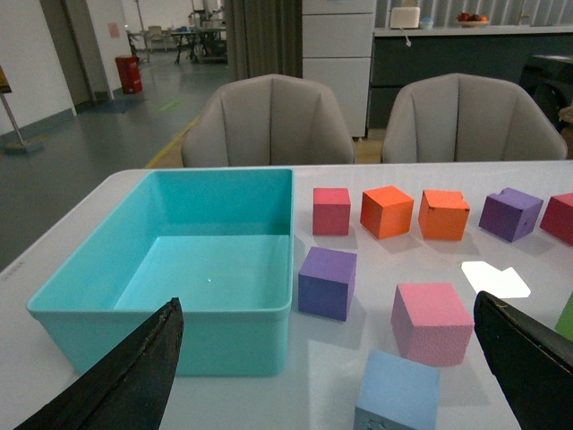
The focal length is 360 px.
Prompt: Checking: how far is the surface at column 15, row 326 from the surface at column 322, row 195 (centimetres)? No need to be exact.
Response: around 45 cm

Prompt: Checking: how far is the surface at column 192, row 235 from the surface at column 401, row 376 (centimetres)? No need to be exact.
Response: around 41 cm

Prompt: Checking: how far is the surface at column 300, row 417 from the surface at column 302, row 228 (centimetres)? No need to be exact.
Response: around 33 cm

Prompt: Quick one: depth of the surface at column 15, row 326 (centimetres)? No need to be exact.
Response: around 44 cm

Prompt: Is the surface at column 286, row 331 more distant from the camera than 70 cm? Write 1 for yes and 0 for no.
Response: 0

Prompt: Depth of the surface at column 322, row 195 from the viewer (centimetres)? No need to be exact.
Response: around 58 cm

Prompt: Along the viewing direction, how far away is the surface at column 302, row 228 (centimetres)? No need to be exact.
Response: around 61 cm

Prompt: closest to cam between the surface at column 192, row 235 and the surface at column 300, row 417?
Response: the surface at column 300, row 417

